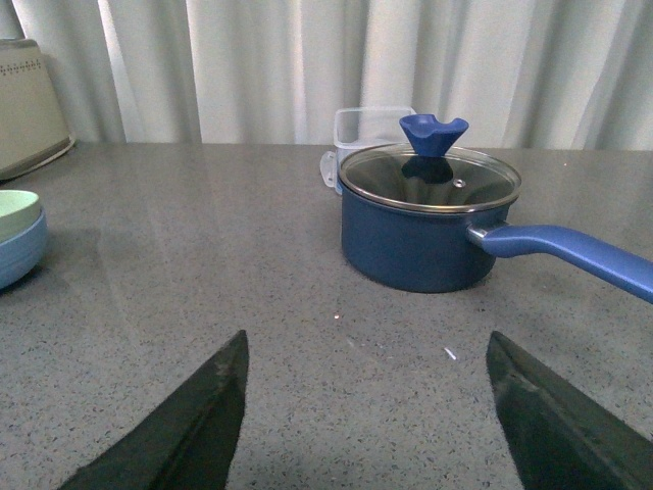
The long handle at (572,253) sits nine inches from the gripper's fingertips.
For alignment with the stacked bowls at (17,245), the direction of travel is left.
The forward offset of the stacked bowls at (17,245) from the gripper's fingertips along the tool axis is nine inches.
